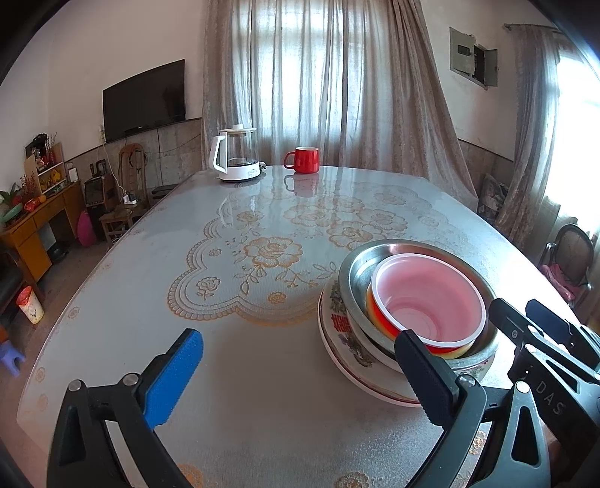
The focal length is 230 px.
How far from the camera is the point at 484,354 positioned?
5.00 inches

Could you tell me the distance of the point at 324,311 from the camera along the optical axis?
0.21m

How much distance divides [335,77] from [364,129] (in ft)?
1.70

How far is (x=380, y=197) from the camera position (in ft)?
1.96

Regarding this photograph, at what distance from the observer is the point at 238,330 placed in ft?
0.77

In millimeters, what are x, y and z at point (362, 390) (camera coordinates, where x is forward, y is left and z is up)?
(180, -58, -117)

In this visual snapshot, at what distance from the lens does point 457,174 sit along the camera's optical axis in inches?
62.95

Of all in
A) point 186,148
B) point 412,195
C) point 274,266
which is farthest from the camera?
point 186,148

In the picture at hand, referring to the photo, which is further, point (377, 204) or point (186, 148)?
point (186, 148)

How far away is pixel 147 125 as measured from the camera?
1516 millimetres

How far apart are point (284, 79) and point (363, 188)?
1458mm

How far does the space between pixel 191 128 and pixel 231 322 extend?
2062 mm

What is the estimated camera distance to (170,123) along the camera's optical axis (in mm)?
1558

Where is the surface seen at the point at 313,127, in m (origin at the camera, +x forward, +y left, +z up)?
(1.657, -0.127, 1.107)

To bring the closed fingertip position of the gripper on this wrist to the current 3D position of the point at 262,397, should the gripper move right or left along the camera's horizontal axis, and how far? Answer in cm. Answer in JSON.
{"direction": "left", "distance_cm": 3.1}

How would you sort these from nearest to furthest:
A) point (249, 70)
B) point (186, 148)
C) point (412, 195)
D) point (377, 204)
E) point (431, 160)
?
point (377, 204)
point (412, 195)
point (249, 70)
point (431, 160)
point (186, 148)

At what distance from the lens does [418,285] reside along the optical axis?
0.734 feet

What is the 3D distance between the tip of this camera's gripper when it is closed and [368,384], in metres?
0.08

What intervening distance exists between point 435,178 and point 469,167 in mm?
958

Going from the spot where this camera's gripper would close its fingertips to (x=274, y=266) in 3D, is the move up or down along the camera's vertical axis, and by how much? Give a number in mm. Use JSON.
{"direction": "up", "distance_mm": 29}

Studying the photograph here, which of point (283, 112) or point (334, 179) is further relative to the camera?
point (283, 112)

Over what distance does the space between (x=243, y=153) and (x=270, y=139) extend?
1.26m

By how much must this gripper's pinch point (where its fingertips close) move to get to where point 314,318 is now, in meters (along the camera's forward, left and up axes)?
(0.121, -0.018, -0.028)

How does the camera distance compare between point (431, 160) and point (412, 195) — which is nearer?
point (412, 195)

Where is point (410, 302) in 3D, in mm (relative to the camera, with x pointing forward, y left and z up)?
(229, -123, -45)

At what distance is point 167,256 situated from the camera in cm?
34.2

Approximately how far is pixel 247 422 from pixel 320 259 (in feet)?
0.81
